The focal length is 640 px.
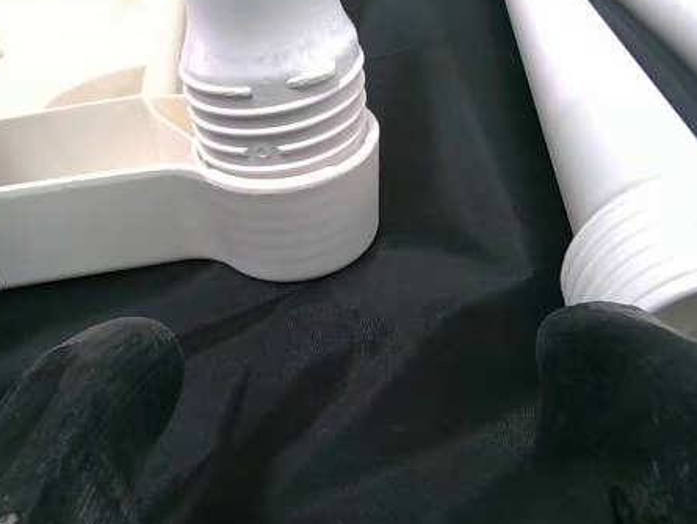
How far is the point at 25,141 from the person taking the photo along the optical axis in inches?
7.78

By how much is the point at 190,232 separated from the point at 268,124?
0.05 m

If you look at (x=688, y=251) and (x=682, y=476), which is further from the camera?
(x=688, y=251)

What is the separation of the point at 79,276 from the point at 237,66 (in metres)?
0.08

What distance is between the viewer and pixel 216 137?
154mm

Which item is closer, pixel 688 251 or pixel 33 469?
pixel 33 469

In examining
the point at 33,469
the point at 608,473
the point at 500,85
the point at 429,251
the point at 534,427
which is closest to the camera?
the point at 33,469

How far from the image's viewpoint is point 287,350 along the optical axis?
158 mm

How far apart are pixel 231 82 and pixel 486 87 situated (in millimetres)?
137

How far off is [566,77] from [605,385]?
13.0cm

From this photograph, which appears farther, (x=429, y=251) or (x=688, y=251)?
(x=429, y=251)

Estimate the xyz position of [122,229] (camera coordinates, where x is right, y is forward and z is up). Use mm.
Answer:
(-63, 172, 9)

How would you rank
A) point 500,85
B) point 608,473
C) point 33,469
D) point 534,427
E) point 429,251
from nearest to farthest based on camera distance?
point 33,469
point 608,473
point 534,427
point 429,251
point 500,85

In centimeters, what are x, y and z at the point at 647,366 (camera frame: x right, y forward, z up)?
(3.5, 7.6, -1.2)

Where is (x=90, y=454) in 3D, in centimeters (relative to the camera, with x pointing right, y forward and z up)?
(-2.8, 6.5, -2.1)

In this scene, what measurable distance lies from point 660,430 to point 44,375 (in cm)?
7.1

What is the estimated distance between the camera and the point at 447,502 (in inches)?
4.83

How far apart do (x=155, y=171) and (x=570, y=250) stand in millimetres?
102

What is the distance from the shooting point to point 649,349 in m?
0.08

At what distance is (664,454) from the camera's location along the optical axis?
0.07 meters

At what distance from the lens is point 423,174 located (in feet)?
0.69

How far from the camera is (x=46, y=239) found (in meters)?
0.17

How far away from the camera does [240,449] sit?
13.6 cm
